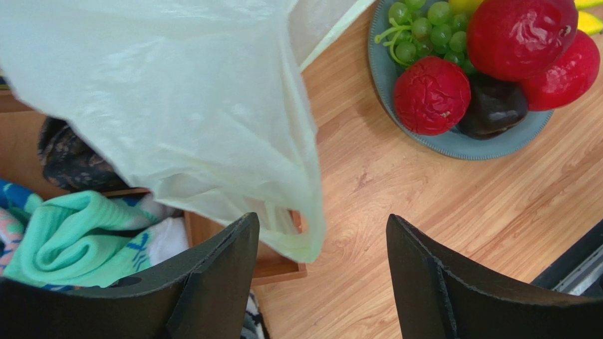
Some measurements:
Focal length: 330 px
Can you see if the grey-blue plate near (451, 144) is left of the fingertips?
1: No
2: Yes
1
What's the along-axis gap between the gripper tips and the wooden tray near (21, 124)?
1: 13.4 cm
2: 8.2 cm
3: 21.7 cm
1
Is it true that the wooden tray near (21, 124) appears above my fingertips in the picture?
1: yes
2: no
1
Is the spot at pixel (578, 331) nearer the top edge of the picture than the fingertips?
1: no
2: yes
1
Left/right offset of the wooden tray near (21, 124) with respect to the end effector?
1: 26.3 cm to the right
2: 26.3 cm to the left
2
